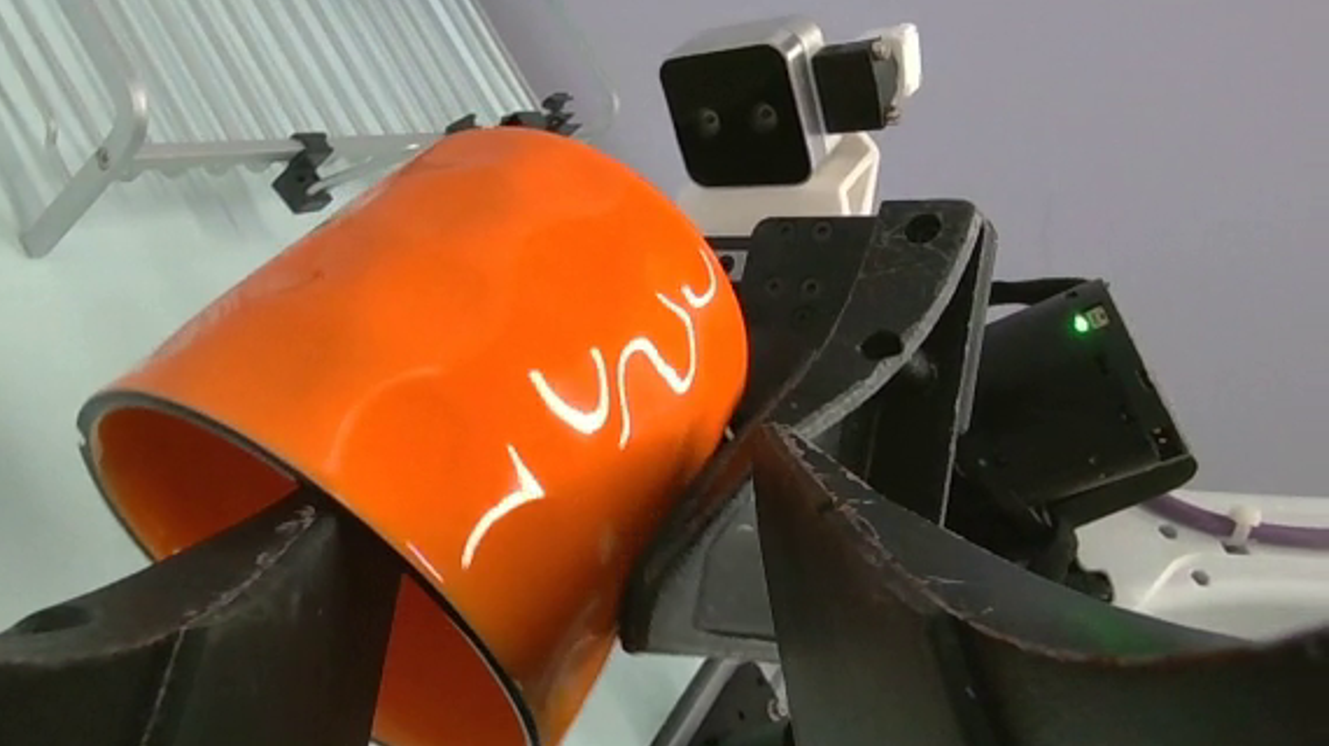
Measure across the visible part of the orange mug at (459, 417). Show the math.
Actual size ~ 7.0 cm
Opposite edges: (272, 262), (630, 560)
Apparent size = sqrt((630 - 272)**2 + (560 - 262)**2) = 466 px
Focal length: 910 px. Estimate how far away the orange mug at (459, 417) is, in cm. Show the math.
Depth = focal length * actual size / apparent size = 910 * 7.0 / 466 = 13.7 cm
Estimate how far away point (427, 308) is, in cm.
12.7
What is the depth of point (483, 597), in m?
0.115
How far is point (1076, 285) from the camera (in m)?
0.268
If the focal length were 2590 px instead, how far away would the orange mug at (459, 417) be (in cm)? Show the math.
Depth = focal length * actual size / apparent size = 2590 * 7.0 / 466 = 38.9 cm
